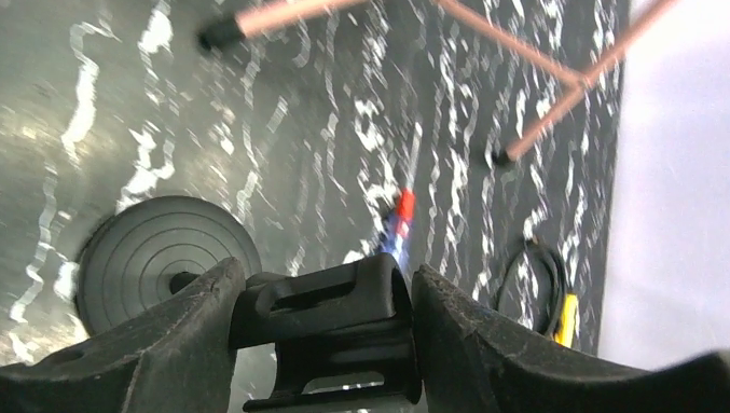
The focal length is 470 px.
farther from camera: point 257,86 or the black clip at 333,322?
Point 257,86 is more distant.

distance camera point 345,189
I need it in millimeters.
It's roughly 398 millimeters from the lens.

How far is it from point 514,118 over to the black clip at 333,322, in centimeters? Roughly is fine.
Around 50 centimeters, point to point.

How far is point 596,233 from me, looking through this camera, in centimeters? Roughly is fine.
73 centimeters, roughly.

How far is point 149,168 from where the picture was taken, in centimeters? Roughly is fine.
Approximately 29 centimeters.

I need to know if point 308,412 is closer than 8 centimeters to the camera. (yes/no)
No

